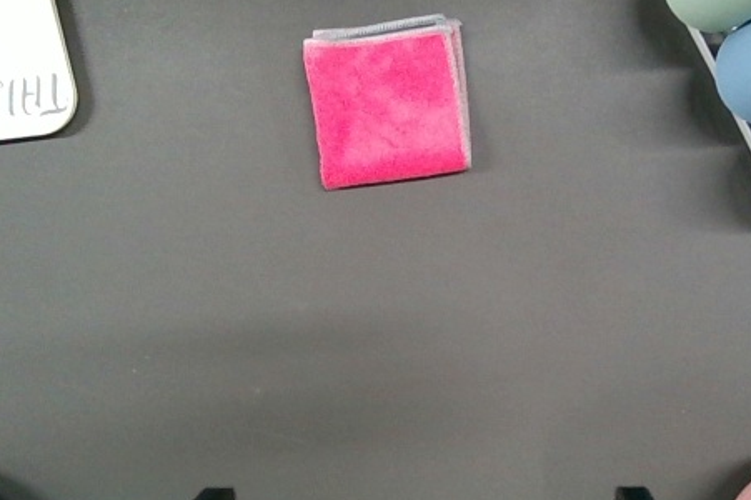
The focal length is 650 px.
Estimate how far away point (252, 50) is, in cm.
51.3
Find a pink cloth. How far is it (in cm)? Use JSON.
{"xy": [387, 80], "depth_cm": 50.4}
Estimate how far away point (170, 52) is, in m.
0.513
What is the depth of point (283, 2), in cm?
50.5
